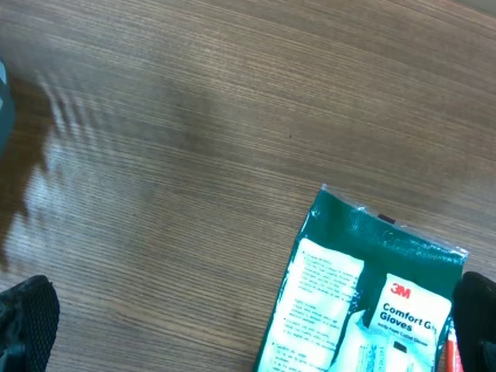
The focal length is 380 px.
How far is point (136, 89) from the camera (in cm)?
31.7
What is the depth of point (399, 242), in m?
0.306
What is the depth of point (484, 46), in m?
0.395
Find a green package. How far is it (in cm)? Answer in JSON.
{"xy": [360, 317], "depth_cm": 28.1}
